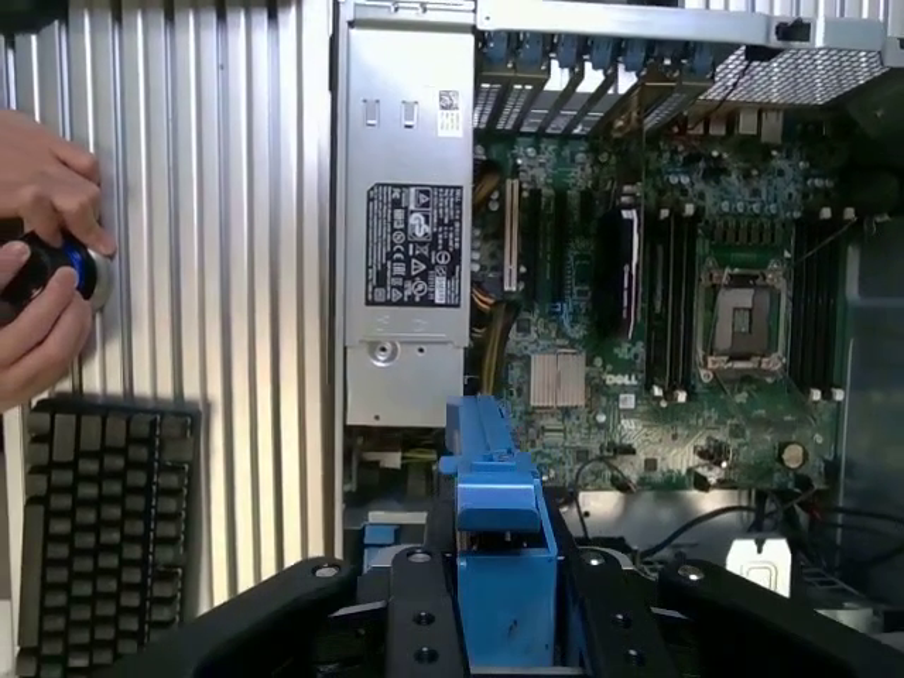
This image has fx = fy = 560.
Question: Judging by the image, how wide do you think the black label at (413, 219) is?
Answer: 1.9 inches

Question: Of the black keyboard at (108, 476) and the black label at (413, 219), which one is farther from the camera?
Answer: It would be the black keyboard.

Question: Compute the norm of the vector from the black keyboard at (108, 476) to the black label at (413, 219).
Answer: Around 12.8 inches, point to point.

